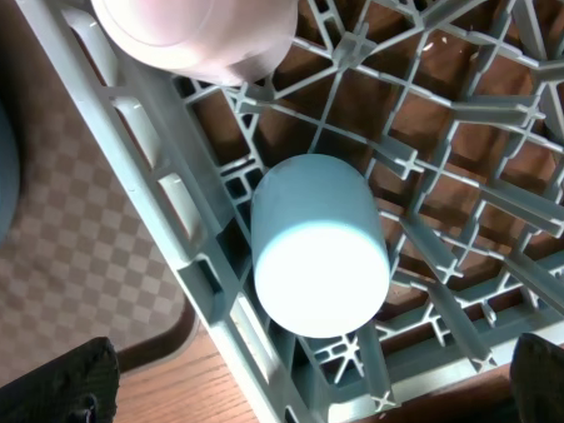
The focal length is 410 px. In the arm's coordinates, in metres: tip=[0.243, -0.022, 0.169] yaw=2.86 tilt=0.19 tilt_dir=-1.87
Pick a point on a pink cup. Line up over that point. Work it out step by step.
Pink cup: pixel (196, 29)
Where the gripper would land: (305, 264)
Gap right in the image ≈ -0.039 m
Gap up in the image ≈ 0.089 m
Image right, in the arm's axes = (cos(yaw), sin(yaw)) = (cos(2.86), sin(2.86)) = (-0.961, 0.278)
Image up, in the arm's axes = (-sin(yaw), cos(yaw)) = (-0.278, -0.961)
Move = gap right × image right + gap up × image up = -0.039 × (-0.961, 0.278) + 0.089 × (-0.278, -0.961) = (0.013, -0.096) m
Goal = tip + move = (0.243, -0.022) + (0.013, -0.096) = (0.256, -0.118) m
Length of the move = √(0.013² + (-0.096)²) = 0.097 m
Lined up already (within 0.02 m)? 0.097 ≥ 0.02, so no
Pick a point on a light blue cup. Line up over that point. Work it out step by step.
Light blue cup: pixel (319, 247)
Where the gripper would land: (305, 264)
Gap right in the image ≈ 0.005 m
Gap up in the image ≈ 0.007 m
Image right, in the arm's axes = (cos(yaw), sin(yaw)) = (cos(2.86), sin(2.86)) = (-0.961, 0.278)
Image up, in the arm's axes = (-sin(yaw), cos(yaw)) = (-0.278, -0.961)
Move = gap right × image right + gap up × image up = 0.005 × (-0.961, 0.278) + 0.007 × (-0.278, -0.961) = (-0.007, -0.005) m
Goal = tip + move = (0.243, -0.022) + (-0.007, -0.005) = (0.236, -0.027) m
Length of the move = √((-0.007)² + (-0.005)²) = 0.009 m
Lined up already (within 0.02 m)? 0.009 < 0.02, so yes
